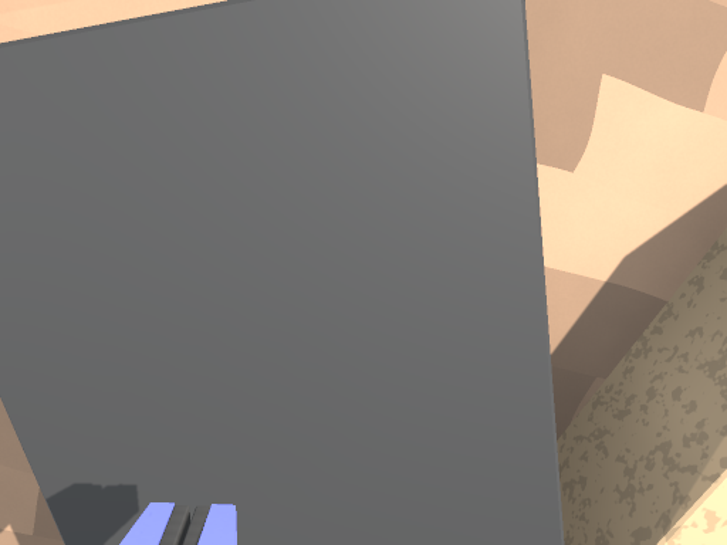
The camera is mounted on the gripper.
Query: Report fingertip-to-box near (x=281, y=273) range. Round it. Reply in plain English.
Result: About 0.04m straight-line.
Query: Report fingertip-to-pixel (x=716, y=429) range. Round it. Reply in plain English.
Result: About 0.12m straight-line.
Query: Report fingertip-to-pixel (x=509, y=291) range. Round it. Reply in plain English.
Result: About 0.07m straight-line.
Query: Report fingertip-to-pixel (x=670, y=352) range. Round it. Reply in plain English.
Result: About 0.14m straight-line.
